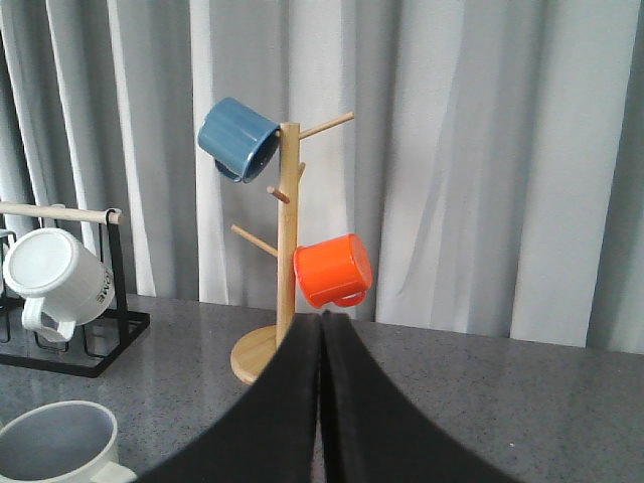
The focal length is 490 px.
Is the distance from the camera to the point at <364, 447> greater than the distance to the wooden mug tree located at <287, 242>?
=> no
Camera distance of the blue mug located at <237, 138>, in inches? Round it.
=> 20 in
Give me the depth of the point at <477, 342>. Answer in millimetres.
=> 671 mm
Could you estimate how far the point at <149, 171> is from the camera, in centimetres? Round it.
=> 72 cm
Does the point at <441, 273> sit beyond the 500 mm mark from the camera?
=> yes
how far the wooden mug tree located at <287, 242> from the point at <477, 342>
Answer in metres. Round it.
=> 0.30 m
